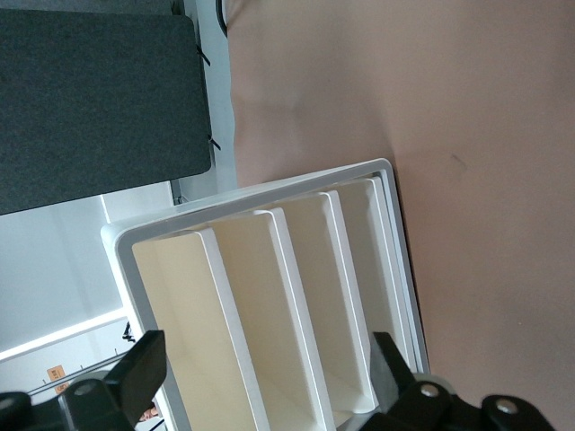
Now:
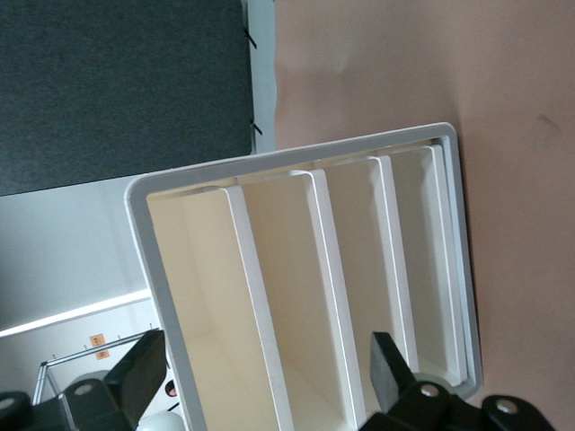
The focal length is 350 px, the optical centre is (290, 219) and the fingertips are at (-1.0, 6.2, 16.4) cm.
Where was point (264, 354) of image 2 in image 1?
[241, 371]
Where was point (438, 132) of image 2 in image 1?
[377, 167]
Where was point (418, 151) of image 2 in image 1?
[361, 183]
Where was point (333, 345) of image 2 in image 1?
[300, 356]
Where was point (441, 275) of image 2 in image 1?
[388, 285]
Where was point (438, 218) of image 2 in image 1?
[382, 238]
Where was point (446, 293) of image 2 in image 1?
[394, 300]
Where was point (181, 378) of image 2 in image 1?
[168, 392]
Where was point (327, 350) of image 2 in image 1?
[295, 362]
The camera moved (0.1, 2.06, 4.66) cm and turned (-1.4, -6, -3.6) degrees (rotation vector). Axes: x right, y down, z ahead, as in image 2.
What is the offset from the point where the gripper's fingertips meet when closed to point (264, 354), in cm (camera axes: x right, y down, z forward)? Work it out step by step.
Same point in image 1: (241, 371)
Lens distortion: small
Without the rotation = (241, 371) rotated by (1.4, 6, 3.6) degrees = (269, 357)
Disparity in x = 269 − 264 = 5 px, too small to triangulate
Depth ≈ 26.8 cm
Right of the camera ≈ -2.0 cm
Down from the camera ≈ 10.5 cm
From the fingertips = (right, down, depth) − fingertips = (-2.0, 10.5, 26.8) − (-1.0, 6.2, 16.4) = (-1.0, 4.3, 10.4) cm
Between the fingers? no
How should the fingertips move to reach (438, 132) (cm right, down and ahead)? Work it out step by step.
Same point in image 1: (377, 167)
Lens distortion: small
Without the rotation = (377, 167) rotated by (1.4, 6, 3.6) degrees = (421, 163)
Disparity in y = 163 − 132 = 31 px
Pixels from centre = 163 − 219 = -56 px
Depth = (focal length × move down − pixels from centre × move ahead) ÷ disparity = (350 × 2.06 − (-56) × 4.66) ÷ 31 = (721 − (-260.96)) ÷ 31 = 981.96 ÷ 31 = 31.7 cm
Right of the camera ≈ 13.6 cm
Down from the camera ≈ -8.0 cm
From the fingertips = (right, down, depth) − fingertips = (13.6, -8.0, 31.7) − (-1.0, 6.2, 16.4) = (14.6, -14.2, 15.3) cm
Between the fingers? no
